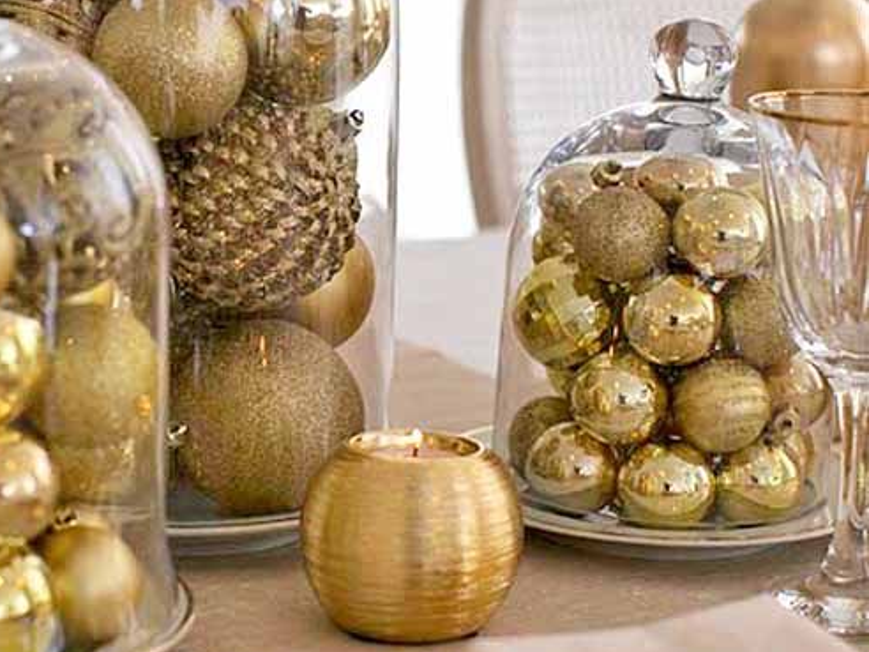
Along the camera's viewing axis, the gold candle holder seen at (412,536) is 1.5 m out.
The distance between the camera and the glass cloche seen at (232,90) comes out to 1.7 m.
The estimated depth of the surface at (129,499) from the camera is 1.5 m.
